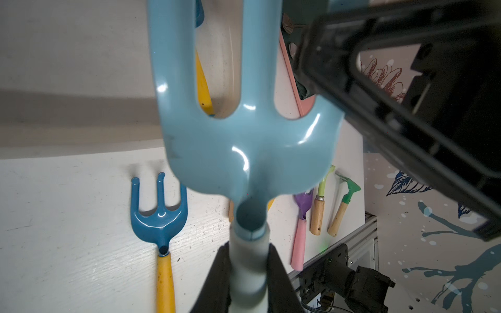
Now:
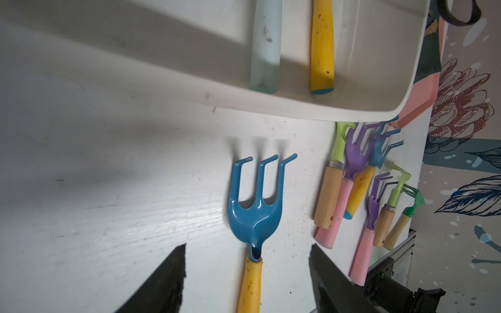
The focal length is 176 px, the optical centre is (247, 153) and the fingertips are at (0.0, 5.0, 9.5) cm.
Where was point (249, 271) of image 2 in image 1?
[158, 264]
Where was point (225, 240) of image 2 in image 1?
[135, 243]
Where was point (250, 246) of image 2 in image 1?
[158, 245]
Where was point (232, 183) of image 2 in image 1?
[133, 198]
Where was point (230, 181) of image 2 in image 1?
[130, 197]
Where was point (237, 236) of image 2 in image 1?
[142, 239]
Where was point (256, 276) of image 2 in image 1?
[164, 268]
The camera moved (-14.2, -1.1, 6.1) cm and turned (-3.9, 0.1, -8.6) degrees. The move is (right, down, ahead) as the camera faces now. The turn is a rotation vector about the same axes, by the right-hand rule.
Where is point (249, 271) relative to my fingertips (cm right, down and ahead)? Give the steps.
Same point in image 1: (158, 264)
Lens distortion: small
Corrected for the turn = (158, 264) rotated by (3.9, -0.1, 8.6) degrees = (147, 234)
Shift in x = 147 - 249 = -102 px
Pixels from centre = 147 - 247 = -100 px
Depth = (focal length · move right - pixels from centre · move ahead) / shift = (176 · (-14.2) - (-100) · 6.1) / (-102) = (-2499.2 - (-610)) / (-102) = -1889.2 / (-102) = 18.5 cm
Right of the camera ≈ 0.2 cm
Down from the camera ≈ 11.7 cm
From the fingertips = (right, down, depth) - fingertips = (0.2, 11.7, 18.5) - (0.0, 5.0, 9.5) = (0.2, 6.7, 9.0) cm
Is that point where the fingertips would close? no
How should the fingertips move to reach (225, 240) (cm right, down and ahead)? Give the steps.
Same point in image 1: (135, 243)
Lens distortion: small
Corrected for the turn = (135, 243) rotated by (3.9, -0.1, 8.6) degrees = (127, 211)
Shift in x = 127 - 225 = -98 px
Pixels from centre = 127 - 247 = -120 px
Depth = (focal length · move right - pixels from centre · move ahead) / shift = (176 · (-14.2) - (-120) · 6.1) / (-98) = (-2499.2 - (-732)) / (-98) = -1767.2 / (-98) = 18.0 cm
Right of the camera ≈ -2.3 cm
Down from the camera ≈ 8.5 cm
From the fingertips = (right, down, depth) - fingertips = (-2.3, 8.5, 18.0) - (0.0, 5.0, 9.5) = (-2.3, 3.5, 8.5) cm
Is that point where the fingertips would close? no
